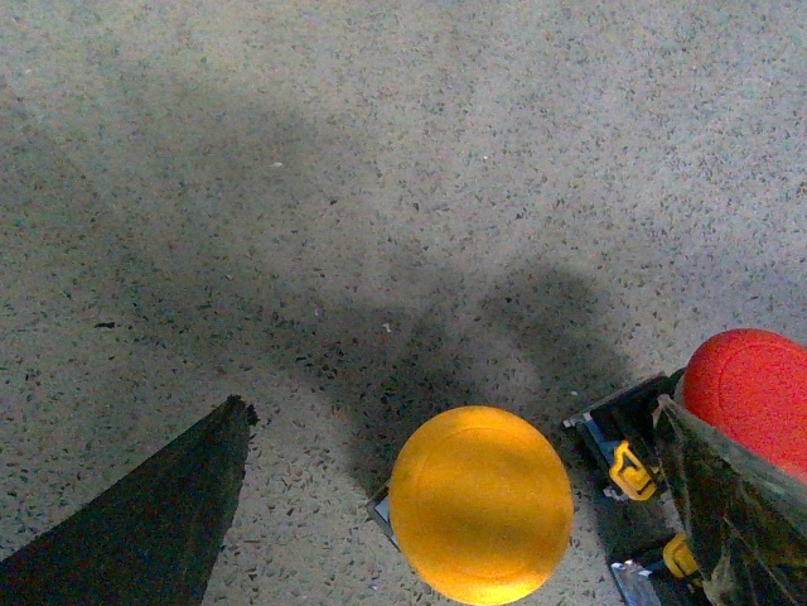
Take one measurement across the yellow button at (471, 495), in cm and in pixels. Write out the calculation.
True size: about 3.7 cm
Opposite edges: (411, 435), (550, 574)
Size in pixels = sqrt((550 - 411)^2 + (574 - 435)^2) = 197 px
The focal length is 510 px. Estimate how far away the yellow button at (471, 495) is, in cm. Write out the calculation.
Distance from the camera = focal length * true size / size in pixels = 510 * 3.7 / 197 = 9.6 cm
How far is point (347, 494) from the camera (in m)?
0.168
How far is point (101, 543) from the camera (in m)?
0.063
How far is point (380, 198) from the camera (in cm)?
21.3
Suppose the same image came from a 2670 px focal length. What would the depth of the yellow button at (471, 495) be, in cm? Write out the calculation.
Distance from the camera = focal length * true size / size in pixels = 2670 * 3.7 / 197 = 50.1 cm
